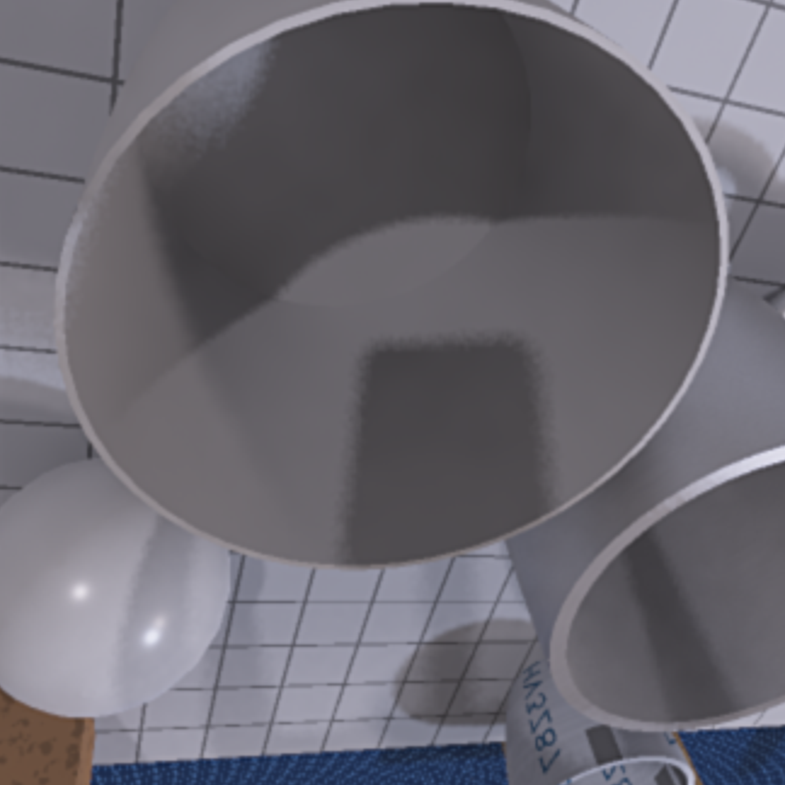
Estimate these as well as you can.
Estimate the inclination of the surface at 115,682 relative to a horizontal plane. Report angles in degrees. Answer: 10°
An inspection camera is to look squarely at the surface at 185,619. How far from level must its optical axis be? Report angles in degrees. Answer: 42°
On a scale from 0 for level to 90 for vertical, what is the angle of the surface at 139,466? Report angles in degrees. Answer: 89°
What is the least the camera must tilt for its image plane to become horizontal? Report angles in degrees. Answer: 40°
